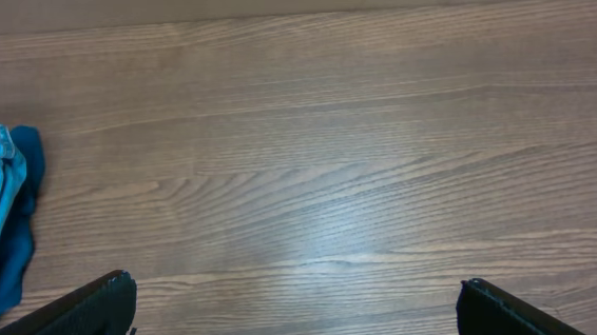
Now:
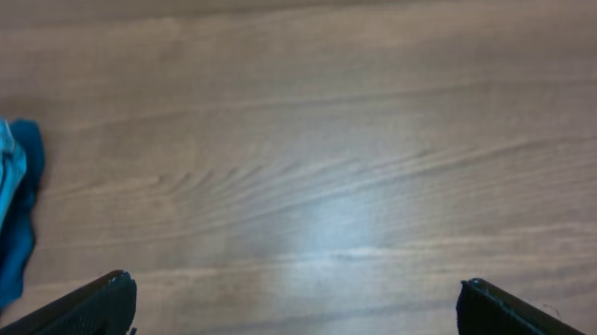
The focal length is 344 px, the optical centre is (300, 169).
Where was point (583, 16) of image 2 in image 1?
[580, 22]
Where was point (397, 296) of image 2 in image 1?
[396, 302]
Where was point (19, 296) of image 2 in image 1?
[18, 303]
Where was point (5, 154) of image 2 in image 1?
[6, 160]
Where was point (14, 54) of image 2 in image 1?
[15, 60]
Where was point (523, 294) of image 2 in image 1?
[522, 300]
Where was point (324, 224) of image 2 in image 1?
[323, 230]
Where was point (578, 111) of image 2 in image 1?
[576, 116]
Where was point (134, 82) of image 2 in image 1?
[134, 89]
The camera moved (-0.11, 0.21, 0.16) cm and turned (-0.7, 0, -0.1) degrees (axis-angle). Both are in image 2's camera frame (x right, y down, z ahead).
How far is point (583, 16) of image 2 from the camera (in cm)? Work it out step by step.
In image 1: (580, 22)
Lens distortion: small
Corrected for the turn = (580, 22) rotated by (0.7, 0, 0.1) degrees = (582, 17)
Disparity in x = 582 - 583 = -1 px, too small to triangulate
Depth: about 55.2 cm
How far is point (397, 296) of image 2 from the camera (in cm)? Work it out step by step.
In image 1: (396, 302)
Lens distortion: small
Corrected for the turn = (396, 302) rotated by (0.7, 0, 0.1) degrees = (395, 297)
Disparity in x = 395 - 397 = -2 px, too small to triangulate
Depth: about 41.8 cm
